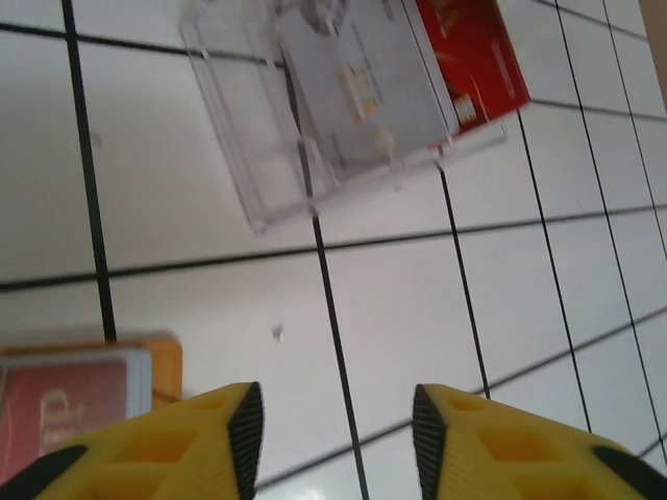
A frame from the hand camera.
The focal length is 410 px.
the red card located at (63, 417) approach depth from the fingertips (centimeters) = 3
the card holder located at (165, 365) separation from fingertips (centimeters) = 10
the red card located at (63, 417) L/R of the gripper = left
measured depth of the grey card located at (354, 94) (centimeters) = 19
horizontal and vertical fingertip correction for the grey card located at (354, 94) (centimeters; count left and up as positive) = -1, 5
